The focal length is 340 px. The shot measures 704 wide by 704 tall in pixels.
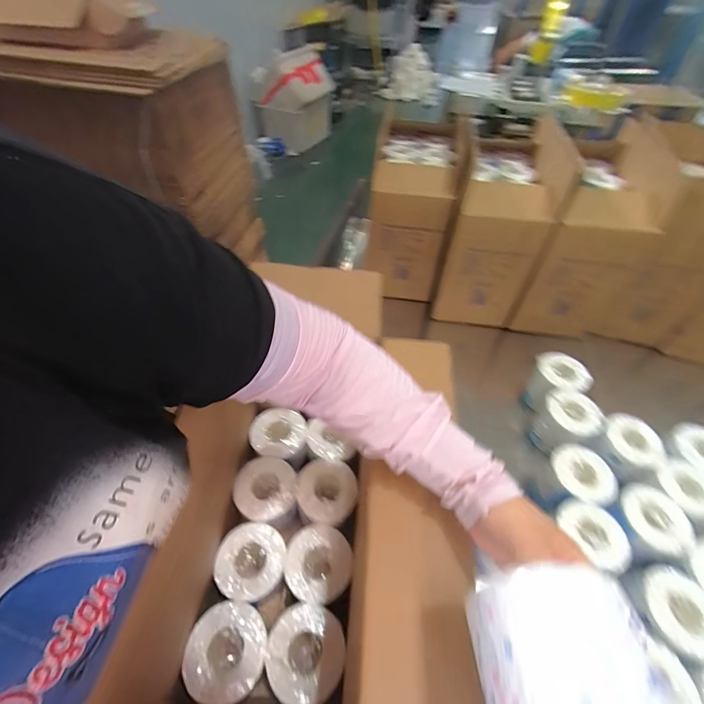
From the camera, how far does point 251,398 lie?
30.1cm

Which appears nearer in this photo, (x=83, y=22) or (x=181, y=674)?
(x=181, y=674)

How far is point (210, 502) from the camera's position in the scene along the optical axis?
548mm

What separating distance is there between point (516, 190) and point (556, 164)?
268 mm

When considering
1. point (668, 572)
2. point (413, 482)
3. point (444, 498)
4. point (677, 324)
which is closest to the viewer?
point (444, 498)

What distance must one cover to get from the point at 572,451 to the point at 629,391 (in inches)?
25.94

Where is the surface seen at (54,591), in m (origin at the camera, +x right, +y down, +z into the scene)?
(-0.140, 0.112, 0.161)

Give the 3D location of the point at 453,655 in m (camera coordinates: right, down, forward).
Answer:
(0.080, 0.239, 0.271)

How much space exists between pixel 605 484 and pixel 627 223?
597 millimetres

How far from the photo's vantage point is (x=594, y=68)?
1.885 meters

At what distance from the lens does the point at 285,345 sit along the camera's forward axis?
0.280m

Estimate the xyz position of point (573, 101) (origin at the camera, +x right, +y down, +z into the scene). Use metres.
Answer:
(1.064, -1.199, 1.649)

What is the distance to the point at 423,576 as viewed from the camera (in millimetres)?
311

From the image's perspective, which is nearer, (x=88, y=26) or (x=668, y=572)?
(x=668, y=572)

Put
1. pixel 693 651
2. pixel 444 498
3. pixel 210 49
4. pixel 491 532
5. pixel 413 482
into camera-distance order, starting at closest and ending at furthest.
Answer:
1. pixel 491 532
2. pixel 444 498
3. pixel 413 482
4. pixel 693 651
5. pixel 210 49

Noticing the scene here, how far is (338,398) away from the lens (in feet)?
1.045

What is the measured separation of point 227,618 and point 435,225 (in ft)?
2.797

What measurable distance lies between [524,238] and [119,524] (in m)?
0.858

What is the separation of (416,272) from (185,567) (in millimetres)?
824

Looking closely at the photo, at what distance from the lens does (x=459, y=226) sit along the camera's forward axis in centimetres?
77.2

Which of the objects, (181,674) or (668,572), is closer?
(181,674)

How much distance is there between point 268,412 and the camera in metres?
0.639

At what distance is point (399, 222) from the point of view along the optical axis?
2.803 ft
